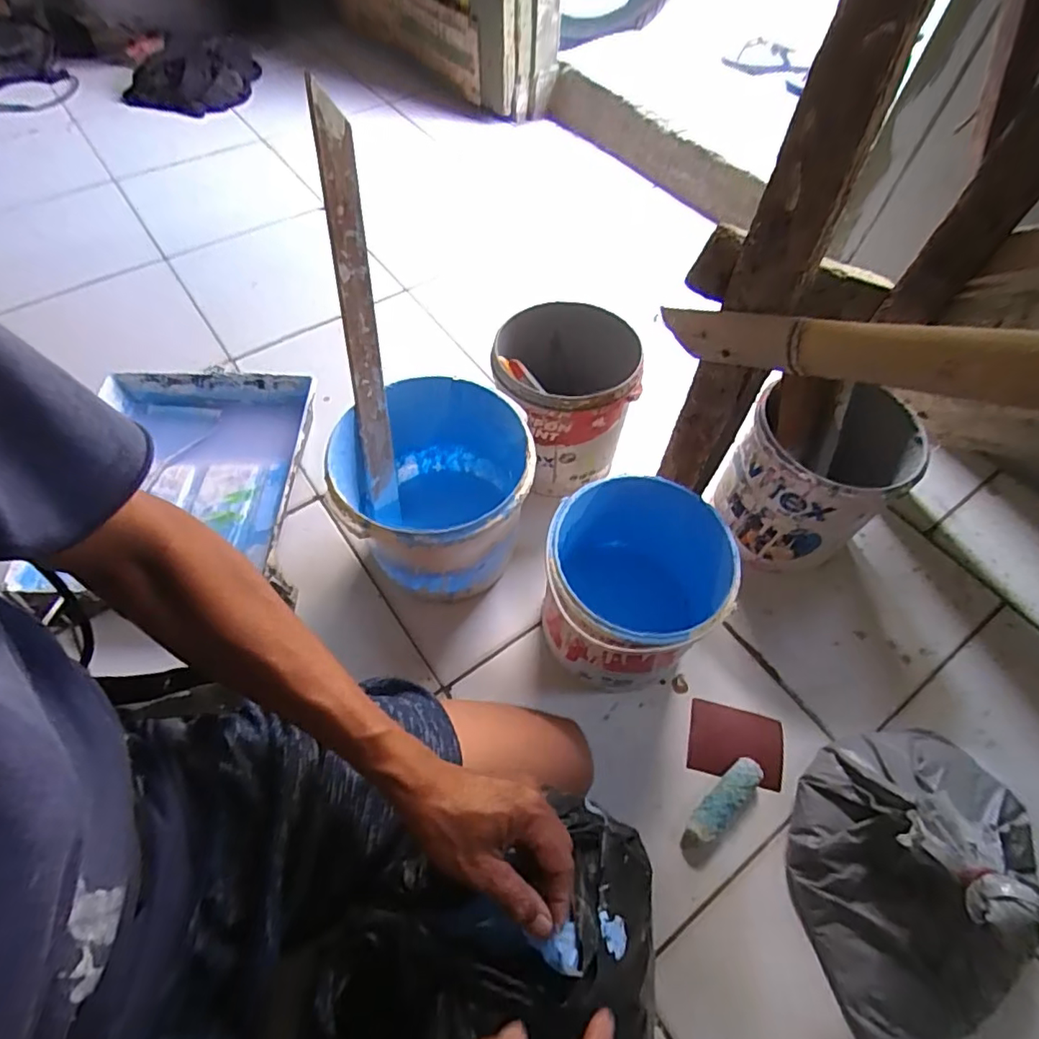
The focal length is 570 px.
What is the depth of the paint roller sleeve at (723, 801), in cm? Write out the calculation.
Edges: (757, 762), (688, 846)
Physical size ≈ 11.3 cm
Size in pixels = √((757 − 688)² + (846 − 762)²) = 109 px
Distance from the camera = focal length × physical size ÷ size in pixels = 570 × 11.3 ÷ 109 = 59.1 cm
